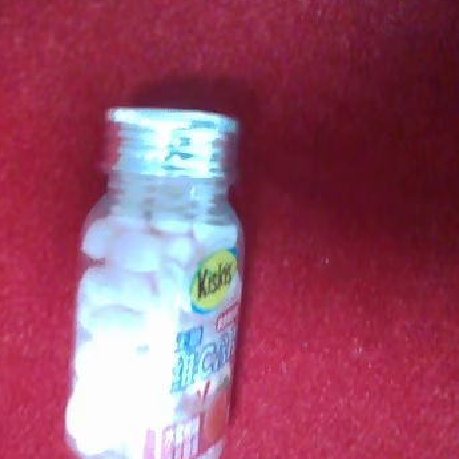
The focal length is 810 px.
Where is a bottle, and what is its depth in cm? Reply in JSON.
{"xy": [160, 258], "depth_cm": 17.6}
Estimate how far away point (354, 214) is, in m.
0.209
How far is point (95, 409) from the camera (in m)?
0.183
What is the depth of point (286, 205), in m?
0.209
